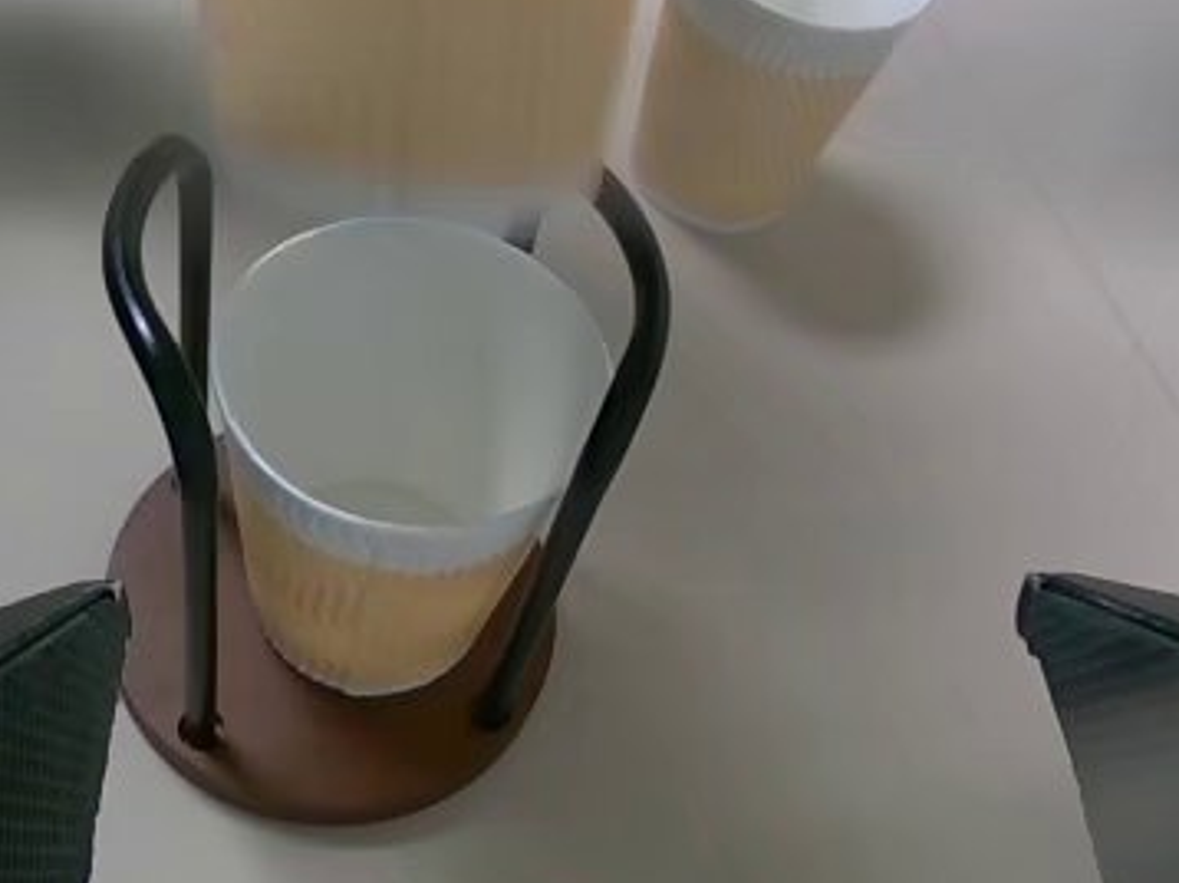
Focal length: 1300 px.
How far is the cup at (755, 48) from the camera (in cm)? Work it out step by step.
Actual size ≈ 5.9 cm
Edges: (660, 29), (873, 72)
Size in the image = √((873 - 660)² + (72 - 29)²) = 217 px
Depth = focal length × actual size / size in the image = 1300 × 5.9 / 217 = 35.3 cm
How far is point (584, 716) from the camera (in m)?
0.306
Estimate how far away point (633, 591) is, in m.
0.325
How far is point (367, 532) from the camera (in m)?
0.217
